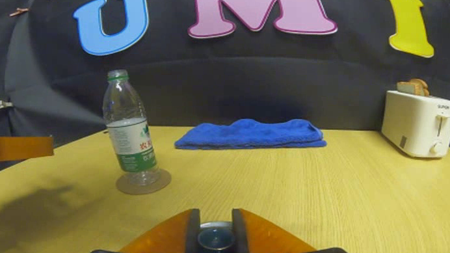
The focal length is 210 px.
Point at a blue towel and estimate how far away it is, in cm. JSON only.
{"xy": [249, 134], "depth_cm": 50.3}
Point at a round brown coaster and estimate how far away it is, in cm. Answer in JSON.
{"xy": [127, 188], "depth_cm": 31.9}
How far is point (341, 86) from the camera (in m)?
0.46
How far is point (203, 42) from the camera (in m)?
0.50
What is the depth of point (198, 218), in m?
0.13
